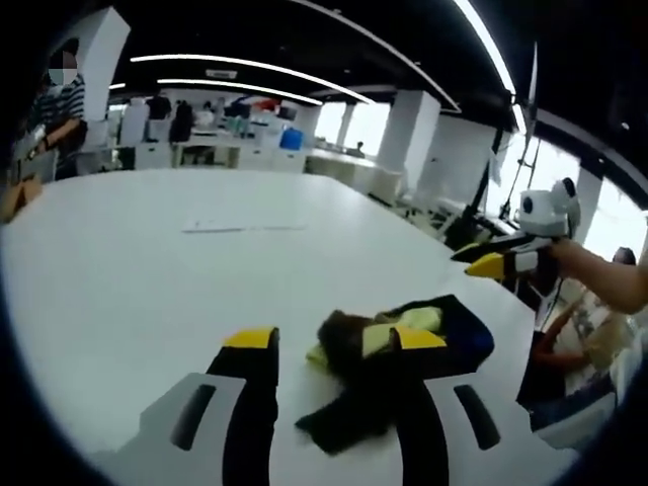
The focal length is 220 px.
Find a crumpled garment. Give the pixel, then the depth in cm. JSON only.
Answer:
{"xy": [463, 333], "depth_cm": 21.1}

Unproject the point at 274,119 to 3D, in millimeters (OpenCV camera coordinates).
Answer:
(-673, -1382, 2147)

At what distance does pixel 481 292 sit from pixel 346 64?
184.40 inches

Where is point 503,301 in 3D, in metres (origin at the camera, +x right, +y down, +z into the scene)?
(0.453, 0.163, 0.422)

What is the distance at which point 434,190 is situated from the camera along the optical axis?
4.38 metres

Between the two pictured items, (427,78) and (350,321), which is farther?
(427,78)

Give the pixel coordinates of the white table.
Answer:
[132, 285]

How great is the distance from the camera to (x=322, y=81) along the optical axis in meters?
4.29

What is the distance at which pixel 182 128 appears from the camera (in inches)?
58.51

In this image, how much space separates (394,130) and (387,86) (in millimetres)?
1221

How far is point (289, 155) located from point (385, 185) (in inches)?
76.32

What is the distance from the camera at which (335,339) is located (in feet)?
0.61

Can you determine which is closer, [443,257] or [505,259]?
[505,259]

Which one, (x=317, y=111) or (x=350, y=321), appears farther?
(x=317, y=111)

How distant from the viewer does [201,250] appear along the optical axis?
0.33 m

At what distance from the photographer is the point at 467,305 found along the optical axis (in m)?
0.38

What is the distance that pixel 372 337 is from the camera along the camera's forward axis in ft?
0.61

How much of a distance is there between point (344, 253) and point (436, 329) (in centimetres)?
27.4

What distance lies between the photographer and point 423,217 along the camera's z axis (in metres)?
2.91
